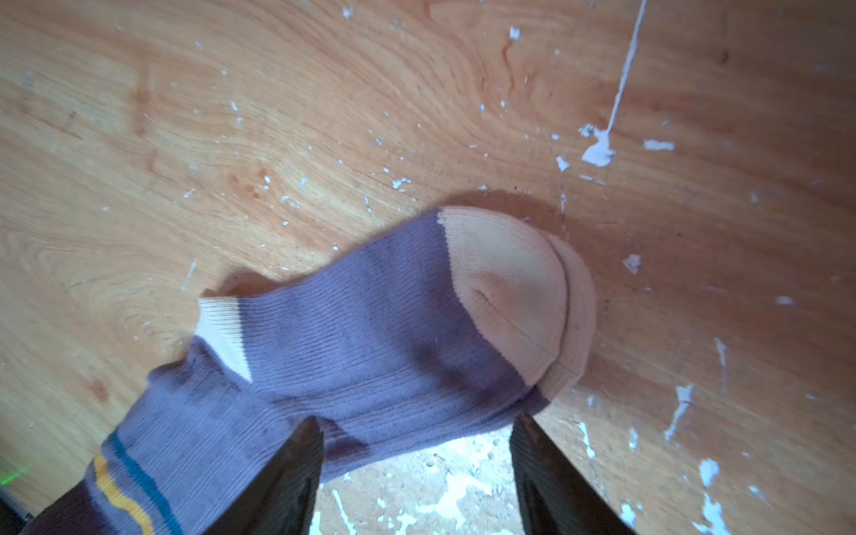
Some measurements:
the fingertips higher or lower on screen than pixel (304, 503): higher
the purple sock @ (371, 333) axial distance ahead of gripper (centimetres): 4.3
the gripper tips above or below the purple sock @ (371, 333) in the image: below
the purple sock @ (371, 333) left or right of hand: left
